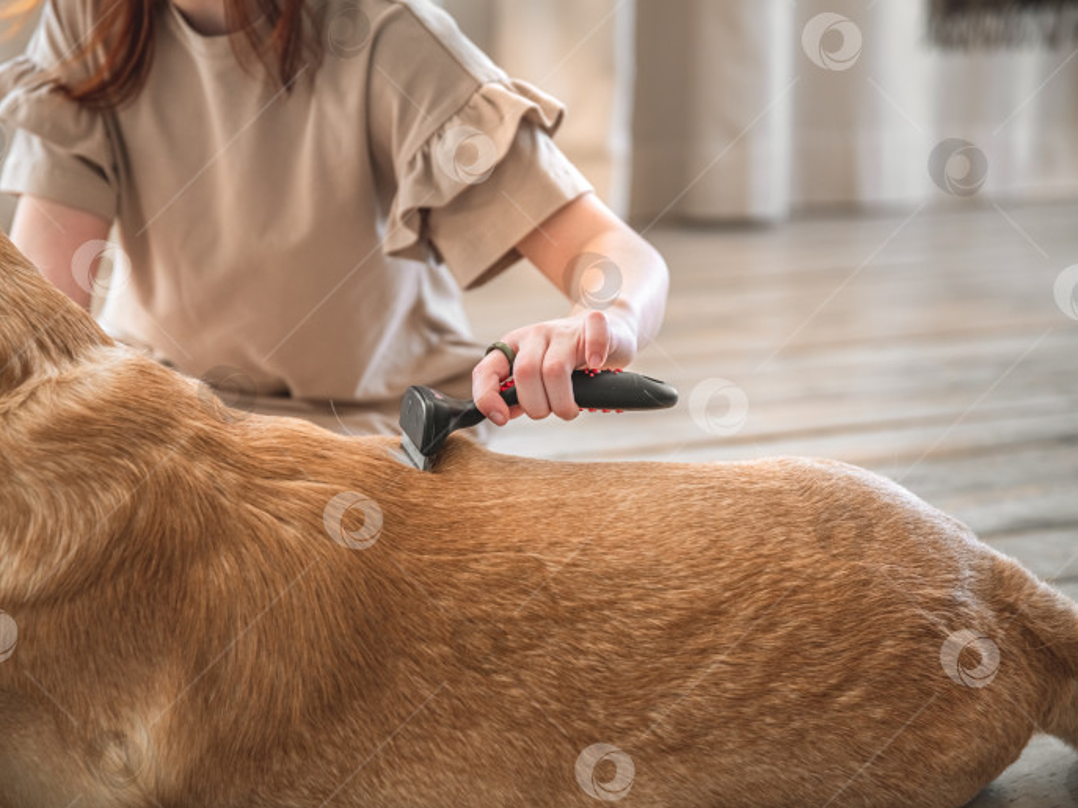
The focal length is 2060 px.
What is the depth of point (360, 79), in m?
1.471
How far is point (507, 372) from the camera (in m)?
1.171
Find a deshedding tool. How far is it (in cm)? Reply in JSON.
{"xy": [458, 413], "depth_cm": 112.9}
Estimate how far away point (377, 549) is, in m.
1.058
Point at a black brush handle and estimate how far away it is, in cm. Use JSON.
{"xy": [612, 391], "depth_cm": 113.5}
